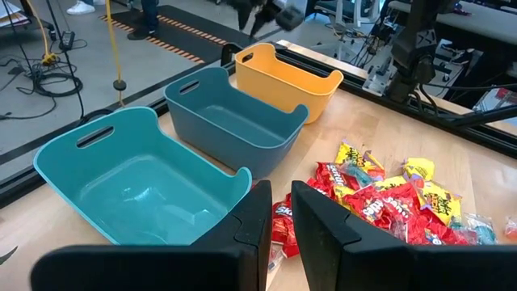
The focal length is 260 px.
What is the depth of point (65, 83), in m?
1.85
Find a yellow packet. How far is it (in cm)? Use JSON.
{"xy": [442, 202], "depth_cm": 40.3}
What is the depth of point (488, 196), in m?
0.45
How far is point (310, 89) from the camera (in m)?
0.59
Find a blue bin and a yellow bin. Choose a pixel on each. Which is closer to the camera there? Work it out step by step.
Blue bin: pixel (239, 138), depth ≈ 33.2 cm
Yellow bin: pixel (271, 80), depth ≈ 47.8 cm
Depths: 33.2 < 47.8
Answer: blue bin
